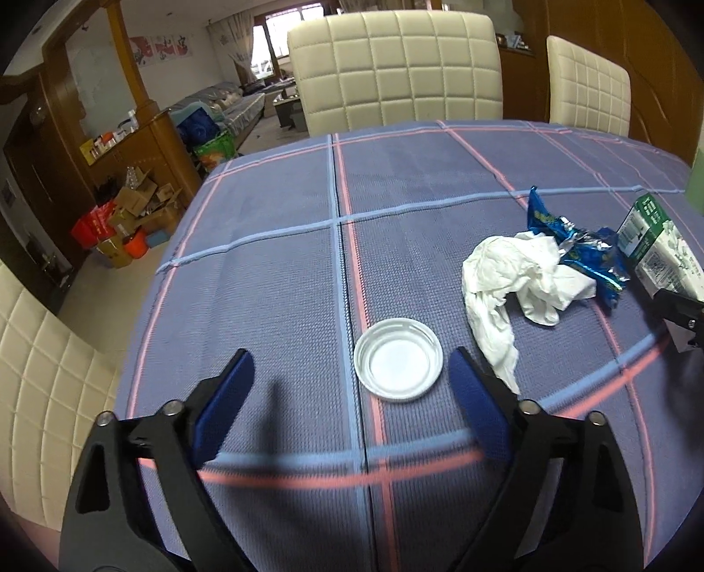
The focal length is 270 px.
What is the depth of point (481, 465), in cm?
8.6
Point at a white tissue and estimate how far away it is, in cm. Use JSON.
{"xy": [524, 265], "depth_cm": 11.0}
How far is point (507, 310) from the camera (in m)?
0.130
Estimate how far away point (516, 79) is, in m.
0.448
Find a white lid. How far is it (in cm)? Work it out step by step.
Pixel: (399, 352)
Opposite edges: (353, 359), (442, 359)
Span in pixels = 442 - 353 = 89 px
True span ≈ 4.0 cm
Distance from the camera = focal length × true span / span in pixels = 270 × 4.0 / 89 = 12.1 cm
